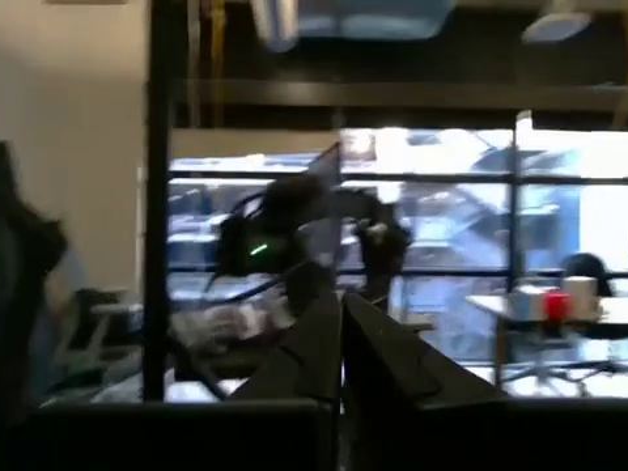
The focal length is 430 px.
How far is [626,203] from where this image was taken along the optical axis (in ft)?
13.17

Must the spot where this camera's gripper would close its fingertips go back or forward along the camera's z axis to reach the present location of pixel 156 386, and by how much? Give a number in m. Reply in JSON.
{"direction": "forward", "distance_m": 0.573}

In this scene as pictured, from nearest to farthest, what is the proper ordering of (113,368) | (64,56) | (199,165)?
(113,368), (64,56), (199,165)

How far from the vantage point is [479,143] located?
3.95 m

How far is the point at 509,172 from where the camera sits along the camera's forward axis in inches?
156.12

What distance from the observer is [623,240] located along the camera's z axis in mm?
4013

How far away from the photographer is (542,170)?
13.020 ft

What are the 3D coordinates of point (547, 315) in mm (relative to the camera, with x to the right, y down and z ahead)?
(1295, 446, 2351)

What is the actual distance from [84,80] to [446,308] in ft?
11.89

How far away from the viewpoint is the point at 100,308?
8.976 ft

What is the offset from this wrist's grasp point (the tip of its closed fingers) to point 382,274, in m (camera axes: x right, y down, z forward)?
(0.105, 0.046, 0.598)

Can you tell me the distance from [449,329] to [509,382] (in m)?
0.84

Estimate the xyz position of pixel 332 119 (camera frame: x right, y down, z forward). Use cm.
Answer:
(17.5, -107.3, 392.2)

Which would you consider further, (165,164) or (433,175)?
(433,175)

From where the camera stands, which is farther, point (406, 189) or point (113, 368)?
point (406, 189)

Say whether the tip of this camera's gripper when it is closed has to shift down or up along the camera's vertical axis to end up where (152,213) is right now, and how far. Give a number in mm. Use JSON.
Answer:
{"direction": "up", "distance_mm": 53}

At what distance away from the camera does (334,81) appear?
12.626 ft

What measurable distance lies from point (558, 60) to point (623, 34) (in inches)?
24.61

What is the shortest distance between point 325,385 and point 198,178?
154.98 inches

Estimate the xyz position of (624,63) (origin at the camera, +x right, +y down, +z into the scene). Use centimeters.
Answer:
(282.3, -156.5, 384.3)

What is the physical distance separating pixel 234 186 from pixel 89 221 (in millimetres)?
1236

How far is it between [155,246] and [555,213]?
13.725 ft

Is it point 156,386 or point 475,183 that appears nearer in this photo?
point 156,386

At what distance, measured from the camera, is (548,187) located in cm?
398.3

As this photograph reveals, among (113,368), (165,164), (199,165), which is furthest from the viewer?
(199,165)

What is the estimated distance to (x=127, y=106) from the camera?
3365 millimetres

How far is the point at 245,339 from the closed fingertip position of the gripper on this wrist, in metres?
1.24
